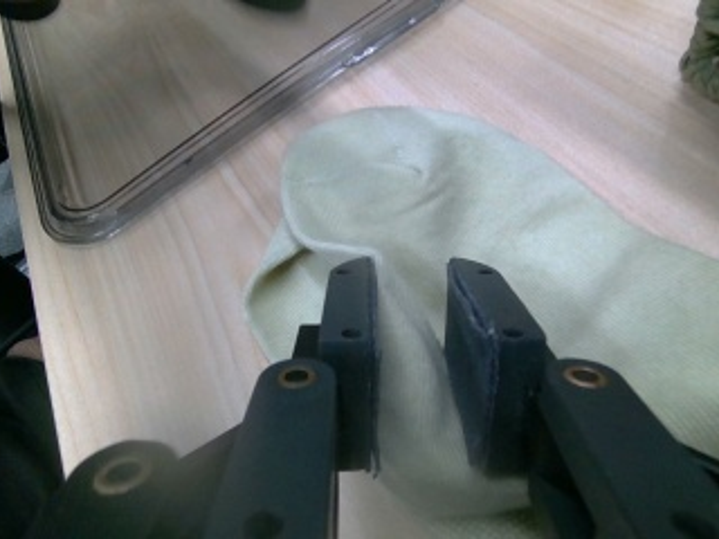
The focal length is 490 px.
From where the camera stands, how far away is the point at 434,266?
0.366ft

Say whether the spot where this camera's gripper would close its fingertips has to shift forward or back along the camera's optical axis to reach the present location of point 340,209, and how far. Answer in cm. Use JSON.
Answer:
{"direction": "forward", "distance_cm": 2.3}

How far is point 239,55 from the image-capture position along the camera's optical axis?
0.202 m

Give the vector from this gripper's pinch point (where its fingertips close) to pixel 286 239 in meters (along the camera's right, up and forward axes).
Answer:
(-0.031, 0.017, 0.026)

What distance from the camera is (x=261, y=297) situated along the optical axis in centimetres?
13.4

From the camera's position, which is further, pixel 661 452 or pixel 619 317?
pixel 619 317

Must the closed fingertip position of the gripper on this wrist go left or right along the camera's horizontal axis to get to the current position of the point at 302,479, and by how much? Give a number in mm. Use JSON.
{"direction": "left", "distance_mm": 17}

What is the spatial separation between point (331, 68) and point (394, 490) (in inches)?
5.78

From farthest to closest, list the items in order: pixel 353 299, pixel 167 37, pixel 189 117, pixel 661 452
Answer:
1. pixel 167 37
2. pixel 189 117
3. pixel 353 299
4. pixel 661 452

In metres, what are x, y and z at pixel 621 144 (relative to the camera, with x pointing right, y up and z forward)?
(0.069, 0.033, 0.128)

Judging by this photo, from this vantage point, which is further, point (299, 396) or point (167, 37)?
point (167, 37)

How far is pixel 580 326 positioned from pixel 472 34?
4.58 inches

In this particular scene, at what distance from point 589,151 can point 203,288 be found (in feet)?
0.390

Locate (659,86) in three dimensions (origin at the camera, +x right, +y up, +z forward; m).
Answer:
(0.082, 0.050, 0.132)

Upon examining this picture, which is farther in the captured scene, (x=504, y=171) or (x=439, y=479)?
(x=504, y=171)

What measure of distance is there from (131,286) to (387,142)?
9.7 centimetres

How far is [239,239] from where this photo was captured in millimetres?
157

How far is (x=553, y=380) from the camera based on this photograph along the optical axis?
0.221 ft

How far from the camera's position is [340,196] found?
0.453 ft

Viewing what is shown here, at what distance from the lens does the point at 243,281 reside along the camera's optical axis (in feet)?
0.482

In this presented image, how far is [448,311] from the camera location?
3.66 inches

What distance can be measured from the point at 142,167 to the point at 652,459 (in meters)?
0.188

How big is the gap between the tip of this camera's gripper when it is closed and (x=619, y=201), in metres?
0.061

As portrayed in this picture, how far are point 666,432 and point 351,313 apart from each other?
0.150ft

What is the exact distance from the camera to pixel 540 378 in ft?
0.232

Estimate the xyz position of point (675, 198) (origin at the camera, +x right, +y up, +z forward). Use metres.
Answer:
(0.076, 0.017, 0.116)

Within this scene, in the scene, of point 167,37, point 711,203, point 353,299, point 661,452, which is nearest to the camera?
point 661,452
